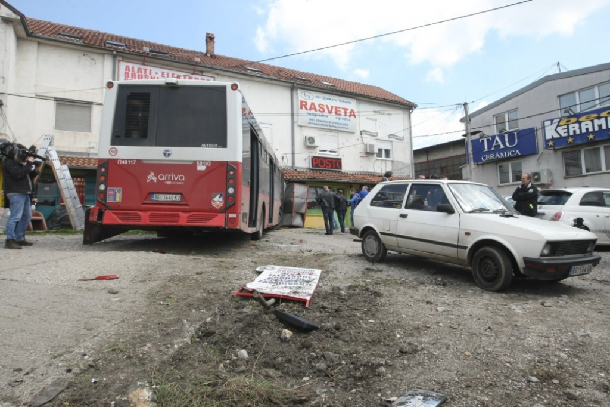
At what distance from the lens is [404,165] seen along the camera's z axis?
2566 centimetres

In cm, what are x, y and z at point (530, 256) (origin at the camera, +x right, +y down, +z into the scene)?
(270, 63, 436)

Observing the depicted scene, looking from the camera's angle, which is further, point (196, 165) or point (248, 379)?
point (196, 165)

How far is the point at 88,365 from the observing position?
249 cm

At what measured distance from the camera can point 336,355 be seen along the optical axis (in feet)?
9.36

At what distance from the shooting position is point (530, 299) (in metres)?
4.35

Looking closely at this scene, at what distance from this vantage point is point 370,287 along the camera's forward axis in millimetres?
4727

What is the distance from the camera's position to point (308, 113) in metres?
22.4

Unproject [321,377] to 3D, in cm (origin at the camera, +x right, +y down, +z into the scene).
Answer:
(12, 124, 260)

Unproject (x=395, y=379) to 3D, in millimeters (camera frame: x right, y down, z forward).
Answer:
(637, 1238, 2570)

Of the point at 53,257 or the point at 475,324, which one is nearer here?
the point at 475,324

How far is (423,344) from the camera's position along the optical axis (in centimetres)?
308

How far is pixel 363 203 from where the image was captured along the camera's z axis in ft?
22.9

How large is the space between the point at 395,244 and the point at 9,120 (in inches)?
679

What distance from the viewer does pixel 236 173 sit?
6410 millimetres

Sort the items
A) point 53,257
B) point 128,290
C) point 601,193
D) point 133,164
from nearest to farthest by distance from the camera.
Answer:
point 128,290
point 53,257
point 133,164
point 601,193

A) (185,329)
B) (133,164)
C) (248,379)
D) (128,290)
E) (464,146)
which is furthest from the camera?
(464,146)

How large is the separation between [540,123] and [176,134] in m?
20.4

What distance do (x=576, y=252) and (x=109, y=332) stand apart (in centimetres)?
533

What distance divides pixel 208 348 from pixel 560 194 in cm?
937

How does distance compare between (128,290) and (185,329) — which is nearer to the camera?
(185,329)

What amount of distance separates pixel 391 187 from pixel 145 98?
475 cm

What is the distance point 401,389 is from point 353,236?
32.1ft
